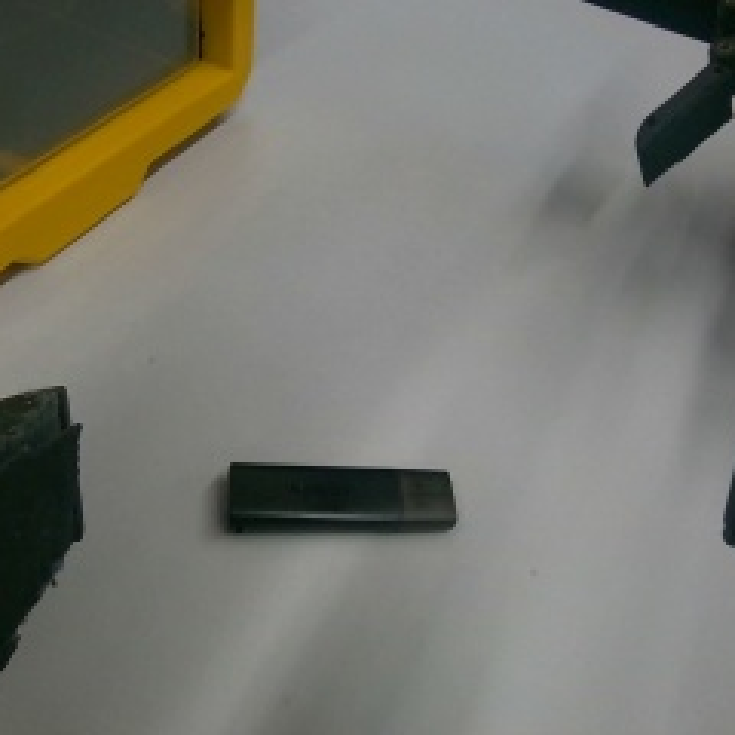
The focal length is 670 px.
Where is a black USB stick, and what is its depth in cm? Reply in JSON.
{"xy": [286, 497], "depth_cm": 17.5}
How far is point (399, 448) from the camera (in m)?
0.20
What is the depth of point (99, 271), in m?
0.23
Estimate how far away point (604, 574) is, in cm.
18.6
